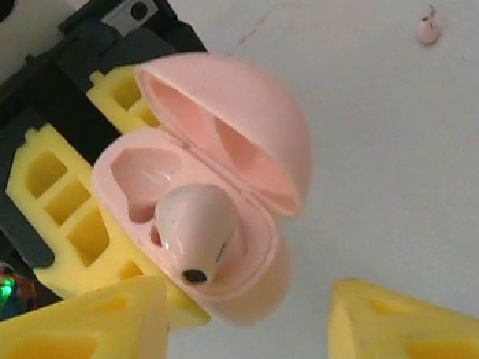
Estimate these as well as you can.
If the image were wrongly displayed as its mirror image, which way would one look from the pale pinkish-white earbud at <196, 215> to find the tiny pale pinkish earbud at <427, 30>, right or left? left
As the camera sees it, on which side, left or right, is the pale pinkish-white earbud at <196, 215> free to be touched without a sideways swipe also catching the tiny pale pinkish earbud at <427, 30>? left
